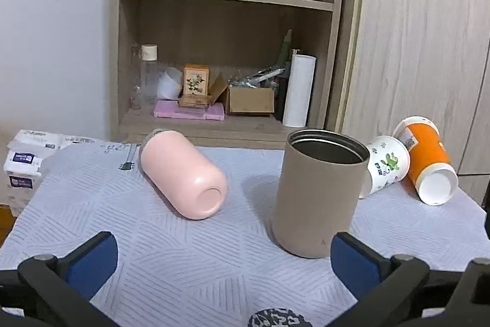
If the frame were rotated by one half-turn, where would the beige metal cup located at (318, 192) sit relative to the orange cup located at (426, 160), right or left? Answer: right
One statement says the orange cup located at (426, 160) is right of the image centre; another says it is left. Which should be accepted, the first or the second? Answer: the first
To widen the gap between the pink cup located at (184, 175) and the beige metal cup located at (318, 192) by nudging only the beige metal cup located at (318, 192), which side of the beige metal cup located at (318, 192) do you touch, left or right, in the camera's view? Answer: left
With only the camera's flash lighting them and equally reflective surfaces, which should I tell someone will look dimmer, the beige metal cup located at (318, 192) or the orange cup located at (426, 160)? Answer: the orange cup
